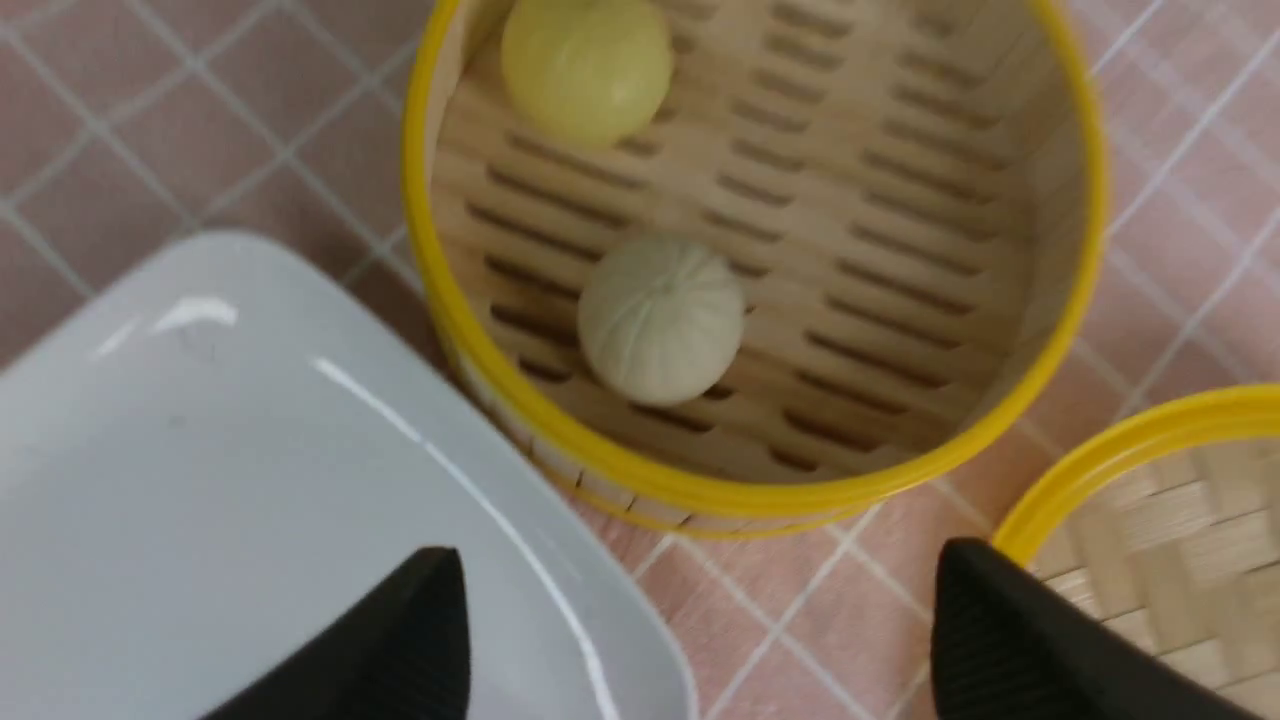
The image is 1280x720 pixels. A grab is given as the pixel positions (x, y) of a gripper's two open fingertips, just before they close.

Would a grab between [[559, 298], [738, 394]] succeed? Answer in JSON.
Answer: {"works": true}

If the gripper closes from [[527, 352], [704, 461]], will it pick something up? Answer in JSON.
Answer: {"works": false, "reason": "slips"}

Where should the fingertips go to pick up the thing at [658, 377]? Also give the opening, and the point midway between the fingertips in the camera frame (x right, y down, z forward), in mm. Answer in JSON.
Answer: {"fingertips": [[550, 295], [760, 375]], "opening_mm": 74, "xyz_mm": [-1, -14, 297]}

